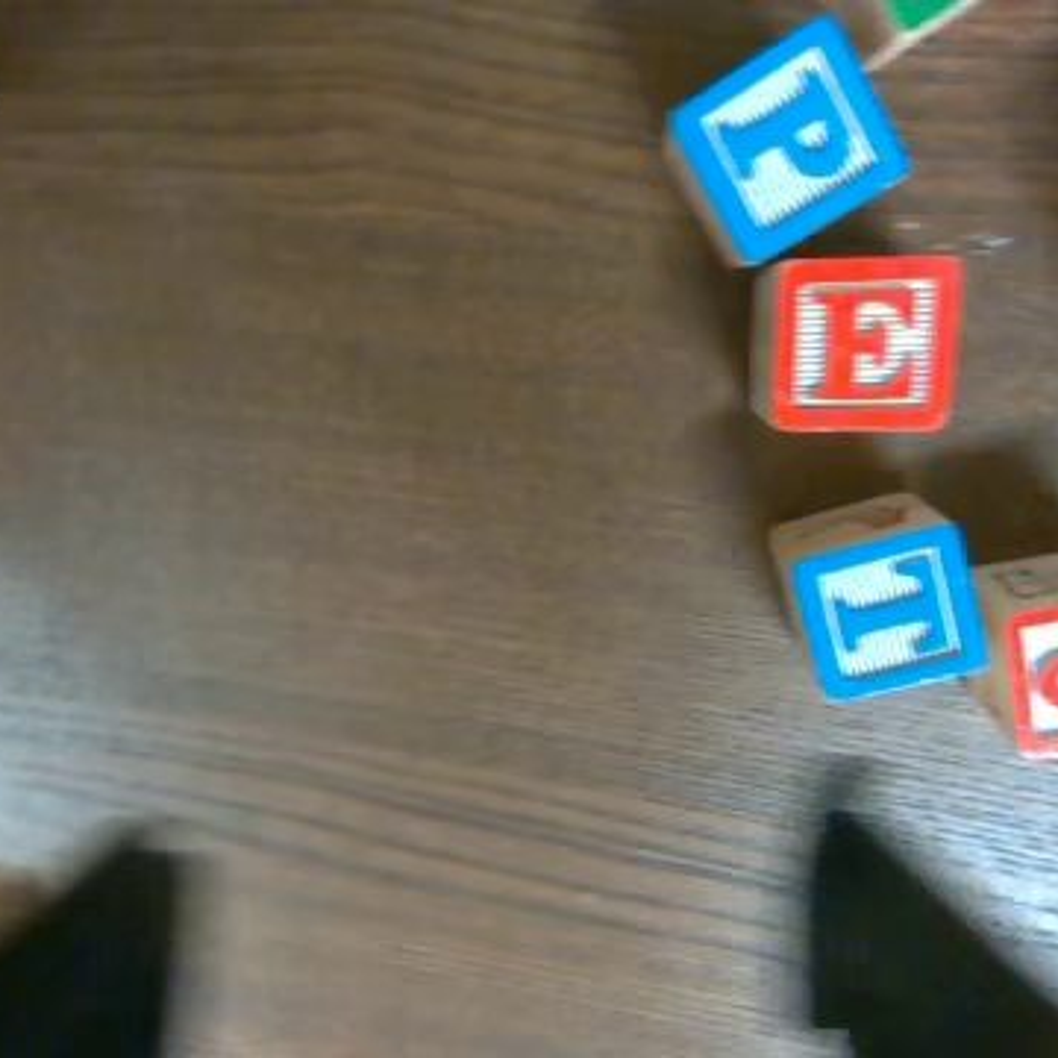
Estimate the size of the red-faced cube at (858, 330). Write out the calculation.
Real size ≈ 3.0 cm
Edges: (858, 260), (858, 430)
Size in pixels = 430 - 260 = 170 px
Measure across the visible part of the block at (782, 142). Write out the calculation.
Real size ≈ 3.0 cm
Edges: (738, 68), (831, 222)
Size in pixels = √((831 - 738)² + (222 - 68)²) = 180 px
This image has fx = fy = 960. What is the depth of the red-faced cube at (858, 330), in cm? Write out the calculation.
Depth = focal length × real size / size in pixels = 960 × 3.0 / 170 = 16.9 cm
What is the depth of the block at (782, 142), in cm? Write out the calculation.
Depth = focal length × real size / size in pixels = 960 × 3.0 / 180 = 16.0 cm
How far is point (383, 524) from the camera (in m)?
0.224
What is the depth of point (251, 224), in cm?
21.2
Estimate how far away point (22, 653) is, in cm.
25.0
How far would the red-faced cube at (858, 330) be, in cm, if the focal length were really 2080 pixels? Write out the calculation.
Depth = focal length × real size / size in pixels = 2080 × 3.0 / 170 = 36.7 cm
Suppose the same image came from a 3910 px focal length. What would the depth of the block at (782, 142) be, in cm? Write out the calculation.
Depth = focal length × real size / size in pixels = 3910 × 3.0 / 180 = 65.2 cm
